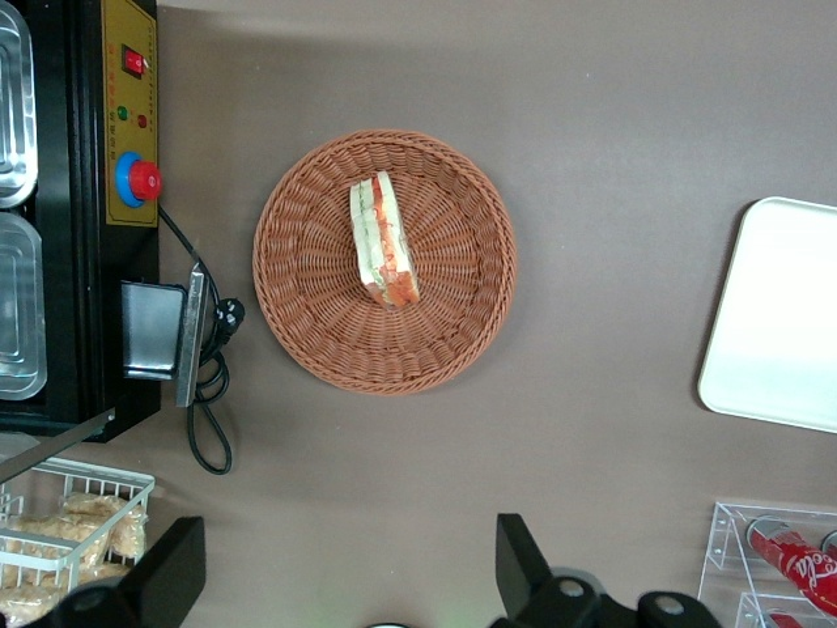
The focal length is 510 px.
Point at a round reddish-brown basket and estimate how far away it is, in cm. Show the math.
Position in the image: (301, 301)
Endpoints: (385, 131), (385, 394)
Apparent size = 394 - 131 = 263 px
True size ≈ 28.5 cm
Depth = focal length × true size / apparent size = 510 × 28.5 / 263 = 55.3 cm
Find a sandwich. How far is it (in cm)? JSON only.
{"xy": [383, 242], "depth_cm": 49.6}
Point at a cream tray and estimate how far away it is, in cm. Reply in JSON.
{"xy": [785, 314], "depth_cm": 60.1}
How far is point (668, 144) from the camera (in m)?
0.58
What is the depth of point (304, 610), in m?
0.68
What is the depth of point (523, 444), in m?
0.64
